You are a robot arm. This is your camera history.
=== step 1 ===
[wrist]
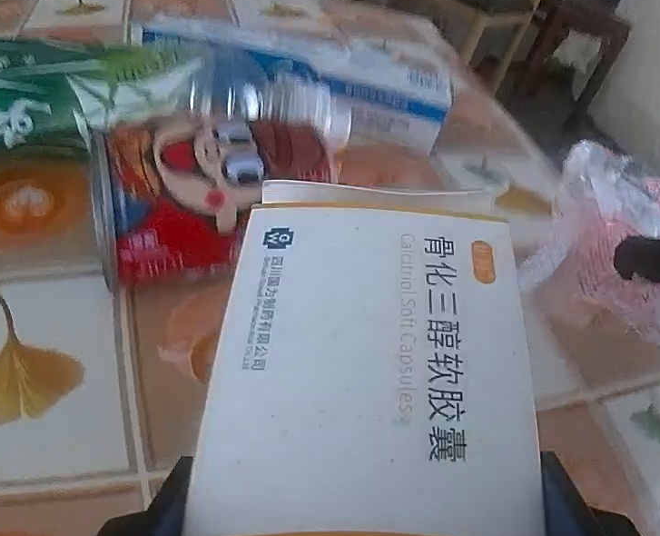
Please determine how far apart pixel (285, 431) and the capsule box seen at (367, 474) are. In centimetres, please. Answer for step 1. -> 1.8 centimetres
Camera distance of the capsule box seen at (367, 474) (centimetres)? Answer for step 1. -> 9.9 centimetres
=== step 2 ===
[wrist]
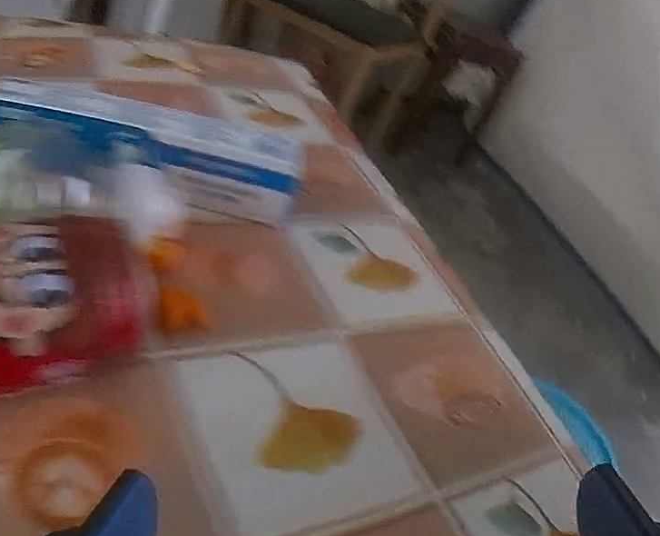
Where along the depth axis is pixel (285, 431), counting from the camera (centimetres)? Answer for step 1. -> 10.5 centimetres
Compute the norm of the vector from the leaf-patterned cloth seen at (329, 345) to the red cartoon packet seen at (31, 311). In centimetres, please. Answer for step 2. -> 15.6 centimetres
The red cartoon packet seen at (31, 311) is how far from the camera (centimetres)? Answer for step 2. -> 15.8 centimetres
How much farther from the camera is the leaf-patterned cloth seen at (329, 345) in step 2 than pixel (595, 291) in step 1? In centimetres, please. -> 6.4 centimetres
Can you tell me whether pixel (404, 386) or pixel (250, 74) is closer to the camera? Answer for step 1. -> pixel (404, 386)
